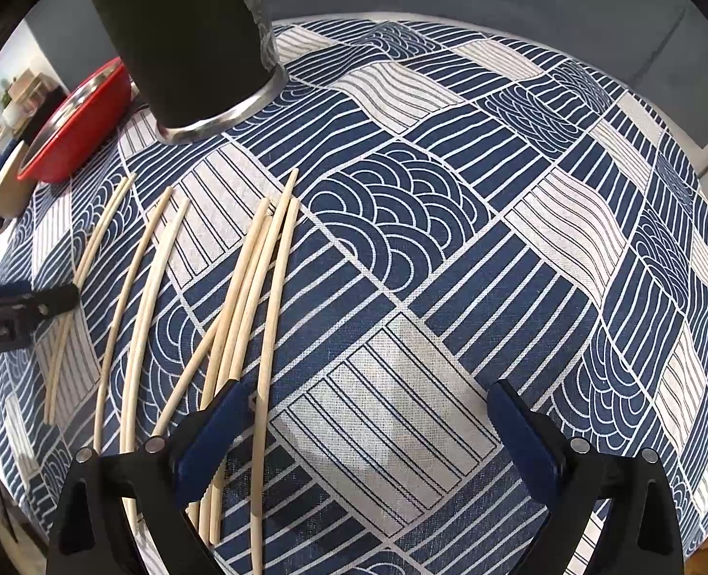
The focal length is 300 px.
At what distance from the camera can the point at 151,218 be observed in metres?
0.145

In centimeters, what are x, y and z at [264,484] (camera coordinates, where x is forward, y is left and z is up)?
(9.9, 3.9, -8.2)

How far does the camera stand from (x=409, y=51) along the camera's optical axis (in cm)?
20.0

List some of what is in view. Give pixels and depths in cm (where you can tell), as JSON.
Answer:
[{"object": "matt black holder", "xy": [187, 53]}, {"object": "tablecloth", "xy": [460, 250], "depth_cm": 13.1}]

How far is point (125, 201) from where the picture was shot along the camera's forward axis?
15.8cm

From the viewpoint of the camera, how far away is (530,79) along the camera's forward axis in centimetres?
18.8

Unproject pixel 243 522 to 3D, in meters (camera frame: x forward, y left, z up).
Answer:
(0.092, 0.050, -0.102)

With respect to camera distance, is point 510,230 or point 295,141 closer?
point 510,230

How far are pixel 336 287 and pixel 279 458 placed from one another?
7.7 centimetres

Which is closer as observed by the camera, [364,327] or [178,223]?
[364,327]

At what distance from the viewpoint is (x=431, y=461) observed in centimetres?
10.0

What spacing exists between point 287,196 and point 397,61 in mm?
166

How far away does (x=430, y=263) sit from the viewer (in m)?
0.129

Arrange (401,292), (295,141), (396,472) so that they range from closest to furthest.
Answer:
(396,472)
(401,292)
(295,141)

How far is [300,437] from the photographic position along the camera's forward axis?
0.107m

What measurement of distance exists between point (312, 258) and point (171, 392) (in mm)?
94

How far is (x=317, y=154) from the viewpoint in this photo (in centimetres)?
15.5

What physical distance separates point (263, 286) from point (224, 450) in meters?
0.073
